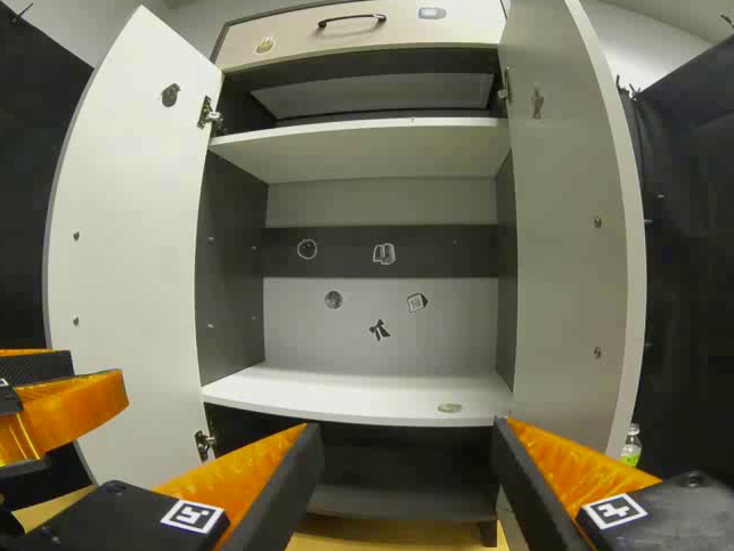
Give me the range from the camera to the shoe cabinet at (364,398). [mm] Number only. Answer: 524
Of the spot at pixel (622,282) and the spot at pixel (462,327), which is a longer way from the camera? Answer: spot at pixel (462,327)
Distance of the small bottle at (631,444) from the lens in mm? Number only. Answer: 509
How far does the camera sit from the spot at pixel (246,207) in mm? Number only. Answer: 699
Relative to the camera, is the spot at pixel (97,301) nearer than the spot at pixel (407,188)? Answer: yes
